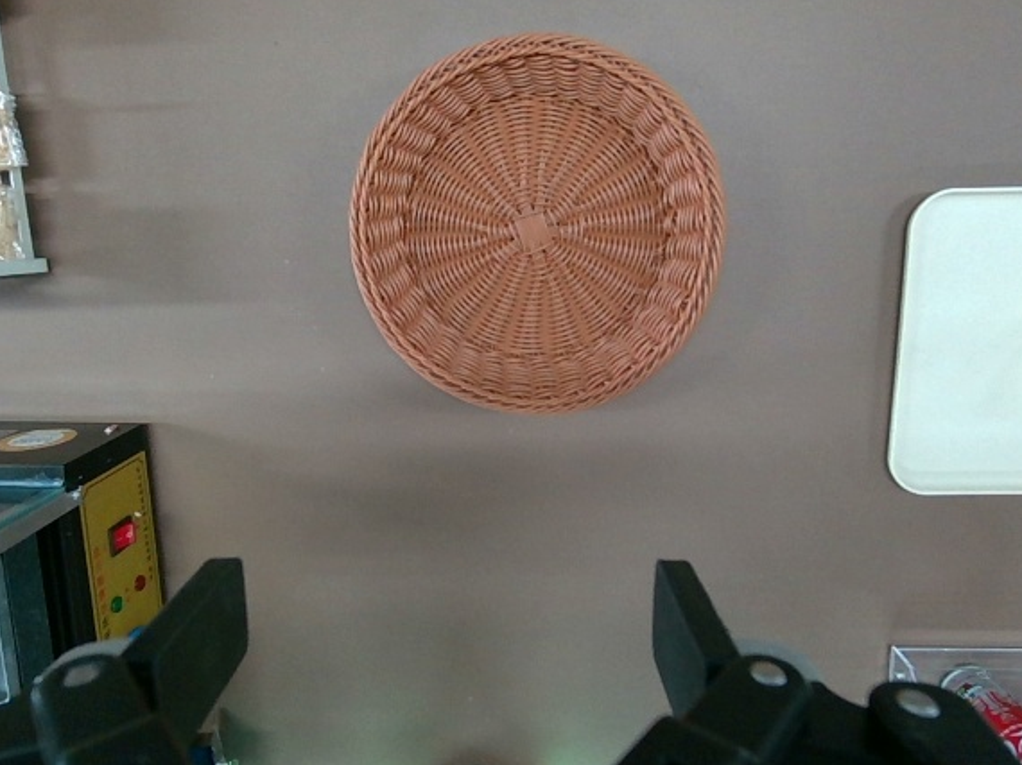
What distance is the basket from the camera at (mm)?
580 millimetres.
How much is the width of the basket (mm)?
292 millimetres.
